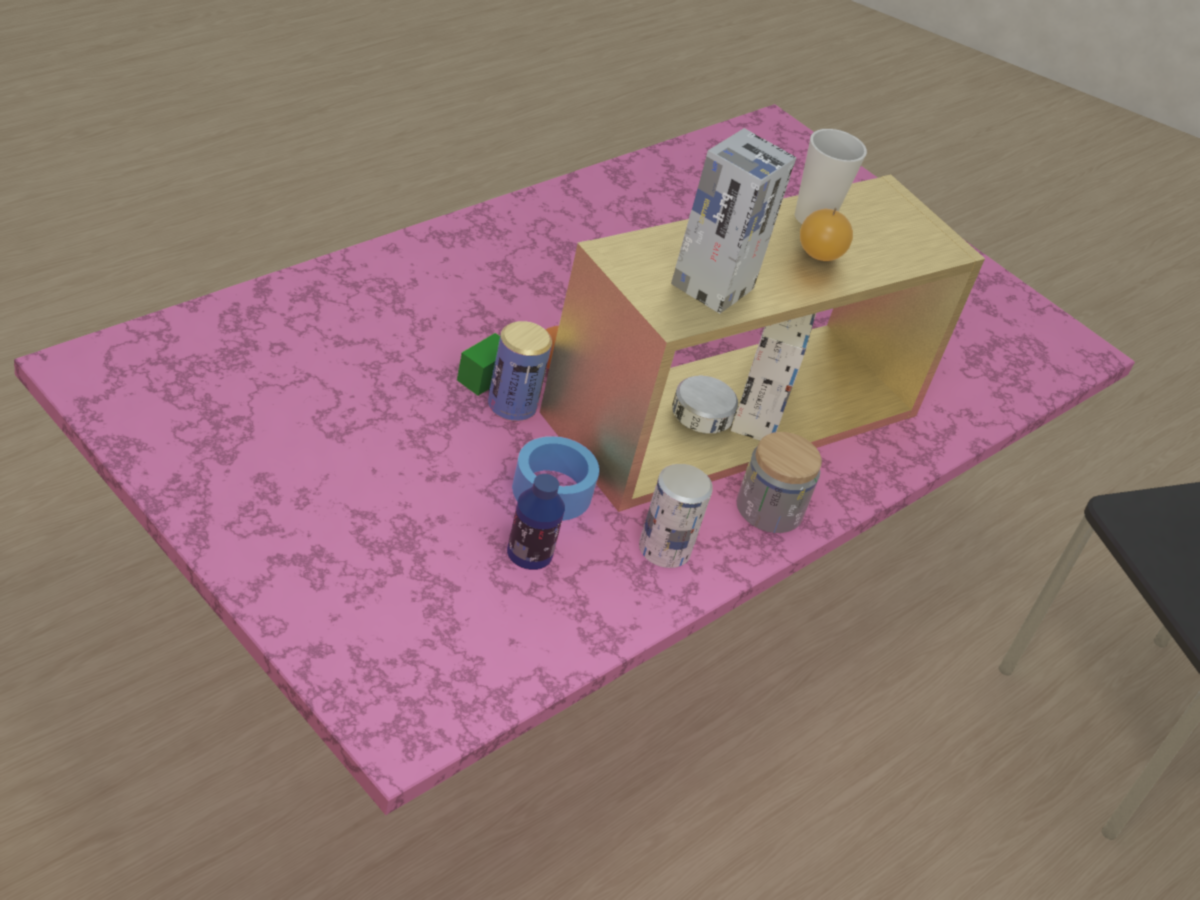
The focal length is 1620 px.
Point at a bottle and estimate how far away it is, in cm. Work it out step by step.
Pixel: (536, 524)
Endpoints: (514, 516), (560, 527)
Apparent size = √((560 - 514)² + (527 - 516)²) = 47 px
True size ≈ 5.5 cm
Depth = focal length · true size / apparent size = 1620 · 5.5 / 47 = 189.6 cm
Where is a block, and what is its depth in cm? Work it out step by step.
Pixel: (478, 365)
Endpoints: (471, 391), (481, 341)
Apparent size = √((481 - 471)² + (391 - 341)²) = 51 px
True size ≈ 6.7 cm
Depth = focal length · true size / apparent size = 1620 · 6.7 / 51 = 212.8 cm
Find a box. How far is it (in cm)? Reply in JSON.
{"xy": [772, 377], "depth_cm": 209.9}
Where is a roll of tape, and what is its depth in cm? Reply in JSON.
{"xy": [562, 462], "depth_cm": 206.4}
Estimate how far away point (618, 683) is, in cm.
296.4
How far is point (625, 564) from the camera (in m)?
1.980
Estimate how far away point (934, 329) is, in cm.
220.2
